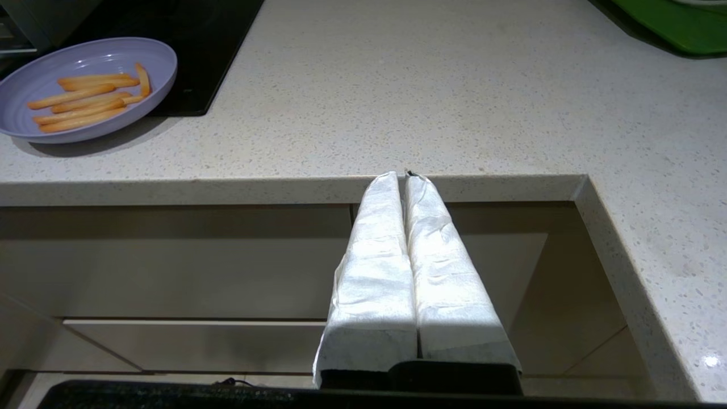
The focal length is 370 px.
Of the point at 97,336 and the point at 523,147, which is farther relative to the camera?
the point at 97,336

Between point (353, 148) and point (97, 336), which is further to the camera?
point (97, 336)

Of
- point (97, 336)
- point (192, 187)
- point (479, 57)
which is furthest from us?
point (97, 336)

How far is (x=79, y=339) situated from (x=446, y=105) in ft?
2.30

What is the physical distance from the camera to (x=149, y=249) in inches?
16.29

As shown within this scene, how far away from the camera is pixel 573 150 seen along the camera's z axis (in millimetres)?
340

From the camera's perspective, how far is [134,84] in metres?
0.42

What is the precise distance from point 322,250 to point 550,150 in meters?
0.25

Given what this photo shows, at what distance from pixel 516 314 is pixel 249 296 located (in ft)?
1.23

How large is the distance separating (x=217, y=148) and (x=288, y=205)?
0.289ft

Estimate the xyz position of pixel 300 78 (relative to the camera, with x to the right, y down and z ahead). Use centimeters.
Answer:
(-7.6, -14.9, 42.4)

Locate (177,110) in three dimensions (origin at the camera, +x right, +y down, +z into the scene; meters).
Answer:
(-0.201, -0.102, 0.388)

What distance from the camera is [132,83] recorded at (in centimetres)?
41.6

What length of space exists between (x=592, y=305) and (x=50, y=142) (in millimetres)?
555

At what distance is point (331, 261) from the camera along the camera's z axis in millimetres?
428

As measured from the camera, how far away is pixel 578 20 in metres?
0.50

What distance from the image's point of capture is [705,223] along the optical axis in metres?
0.28

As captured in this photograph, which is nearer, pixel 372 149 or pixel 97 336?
pixel 372 149

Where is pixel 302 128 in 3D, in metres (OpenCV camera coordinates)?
(-0.063, -0.078, 0.366)

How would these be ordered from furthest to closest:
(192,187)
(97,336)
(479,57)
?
(97,336) > (479,57) > (192,187)

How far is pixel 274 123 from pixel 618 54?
1.383 feet

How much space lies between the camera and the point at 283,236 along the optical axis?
0.39 metres

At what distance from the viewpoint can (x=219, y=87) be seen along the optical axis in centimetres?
42.0
